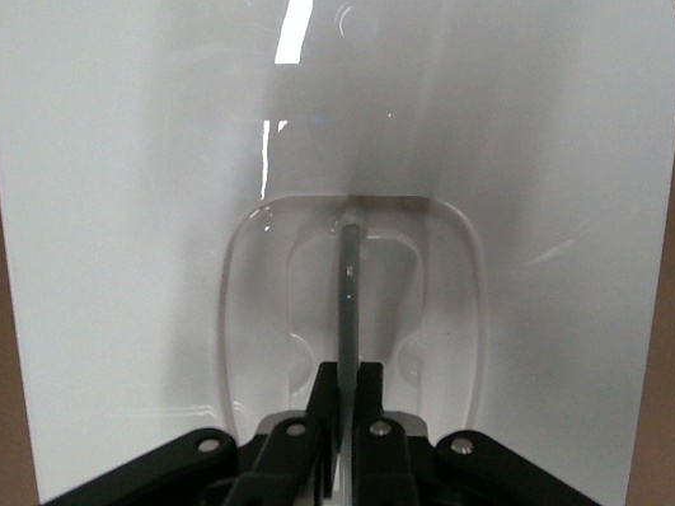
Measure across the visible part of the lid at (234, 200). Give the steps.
True span ≈ 24.4 cm
Edge pixels: (0, 200), (668, 200)
Span in pixels = 668 - 0 = 668 px
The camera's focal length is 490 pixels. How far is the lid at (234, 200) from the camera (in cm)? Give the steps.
Depth = focal length * true span / span in pixels = 490 * 24.4 / 668 = 17.9 cm
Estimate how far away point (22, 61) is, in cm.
15.7
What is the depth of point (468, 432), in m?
0.112
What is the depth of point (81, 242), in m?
0.175
